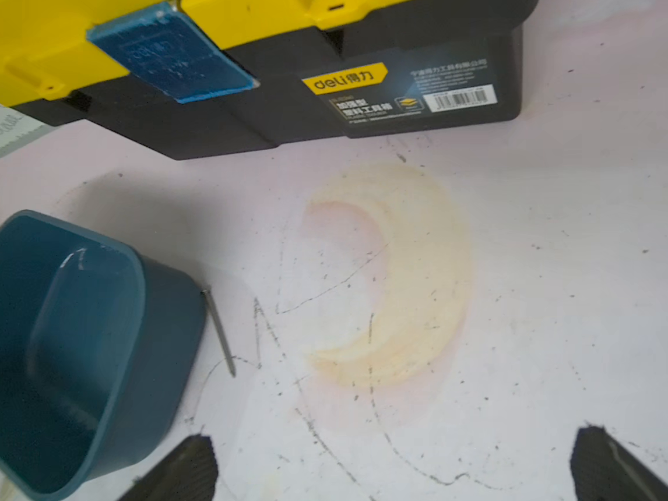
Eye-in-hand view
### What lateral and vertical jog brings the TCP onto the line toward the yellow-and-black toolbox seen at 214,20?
80 millimetres left; 88 millimetres up.

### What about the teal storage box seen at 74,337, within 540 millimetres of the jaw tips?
Yes.

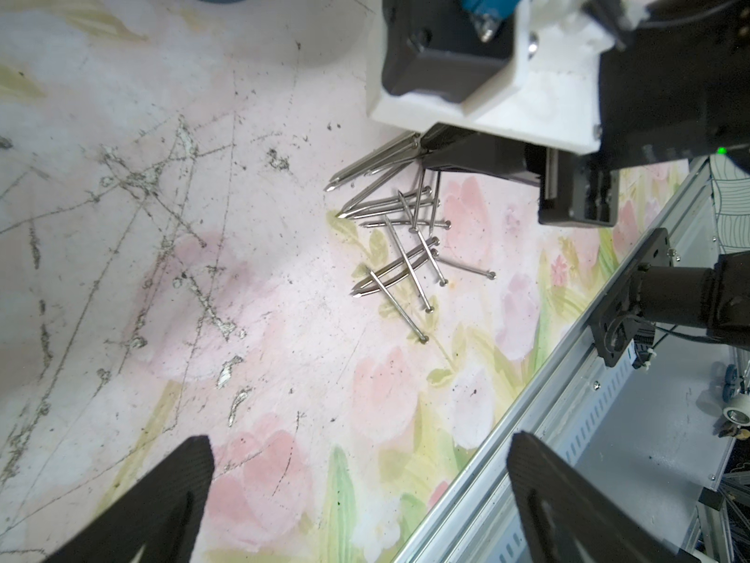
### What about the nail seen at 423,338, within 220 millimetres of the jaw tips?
Yes.

